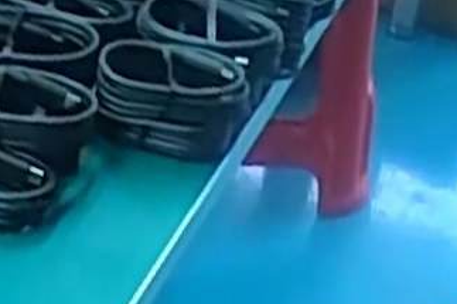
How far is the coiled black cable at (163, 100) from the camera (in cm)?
54.1
